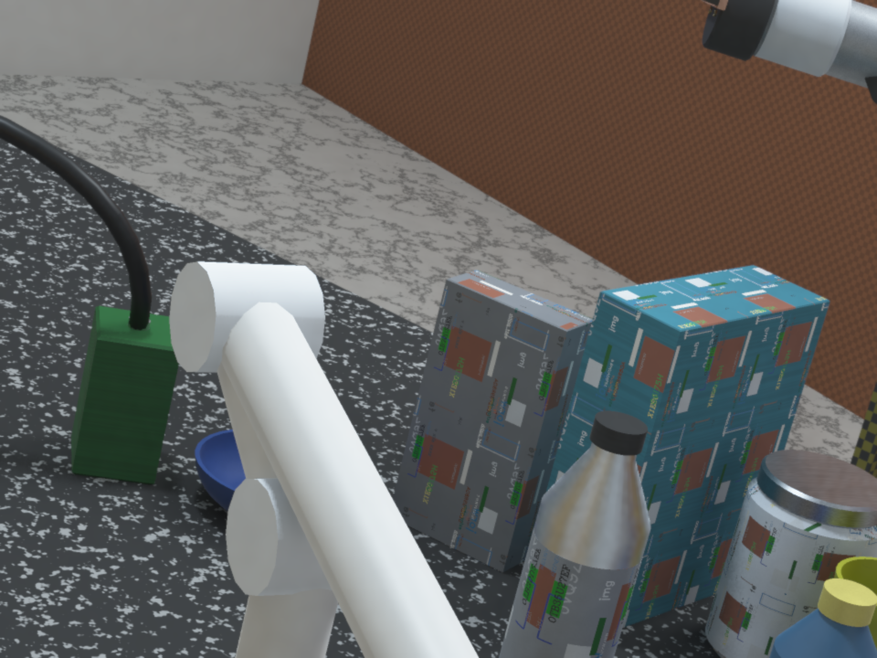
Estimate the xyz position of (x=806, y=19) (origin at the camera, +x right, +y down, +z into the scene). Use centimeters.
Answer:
(25.4, -21.3, 155.3)

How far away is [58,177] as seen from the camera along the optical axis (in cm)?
200.9

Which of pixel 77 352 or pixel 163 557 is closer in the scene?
pixel 163 557

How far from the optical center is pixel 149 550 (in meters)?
1.383

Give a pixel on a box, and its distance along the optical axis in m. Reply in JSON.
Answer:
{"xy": [696, 408], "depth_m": 1.387}

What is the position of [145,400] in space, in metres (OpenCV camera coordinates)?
(-0.188, 0.046, 1.444)

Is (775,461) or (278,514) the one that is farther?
(775,461)

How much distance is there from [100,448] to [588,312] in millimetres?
3062

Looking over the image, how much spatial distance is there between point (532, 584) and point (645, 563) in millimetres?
175

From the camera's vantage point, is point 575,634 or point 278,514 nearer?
point 278,514

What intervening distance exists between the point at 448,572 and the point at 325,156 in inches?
144.09

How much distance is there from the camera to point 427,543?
148.2 centimetres

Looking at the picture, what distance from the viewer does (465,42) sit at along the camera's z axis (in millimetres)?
5106

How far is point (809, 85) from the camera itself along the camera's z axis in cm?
431.6

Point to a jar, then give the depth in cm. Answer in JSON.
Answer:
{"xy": [789, 547], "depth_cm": 137.2}

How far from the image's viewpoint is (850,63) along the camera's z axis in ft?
5.136

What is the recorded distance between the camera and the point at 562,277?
463.6cm

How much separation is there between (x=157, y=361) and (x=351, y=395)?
0.923ft

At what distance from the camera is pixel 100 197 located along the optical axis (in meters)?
1.394
